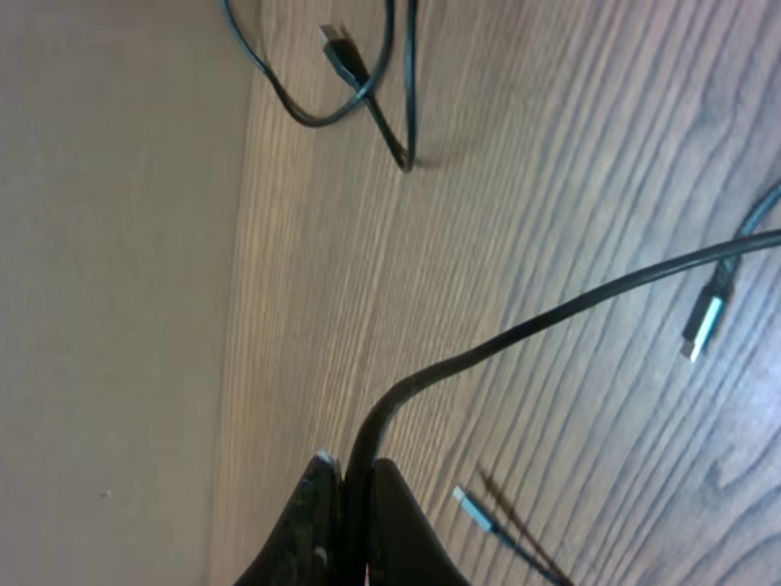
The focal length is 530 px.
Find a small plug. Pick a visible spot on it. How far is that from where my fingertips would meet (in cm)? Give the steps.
Where the fingertips would meet: pixel (365, 484), depth ~ 9.5 cm
Small plug: pixel (705, 318), depth ~ 21.8 cm
Ahead = object depth - fingertip depth = 21.8 - 9.5 = 12.3 cm
Right of the fingertips ~ 14.1 cm
Down from the fingertips ~ -2.3 cm
Total distance = sqrt(ahead**2 + right**2 + down**2) = sqrt(12.3**2 + 14.1**2 + (-2.3)**2) = 18.9 cm
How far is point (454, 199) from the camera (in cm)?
29.7
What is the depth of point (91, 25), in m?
0.325
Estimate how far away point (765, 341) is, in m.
0.205
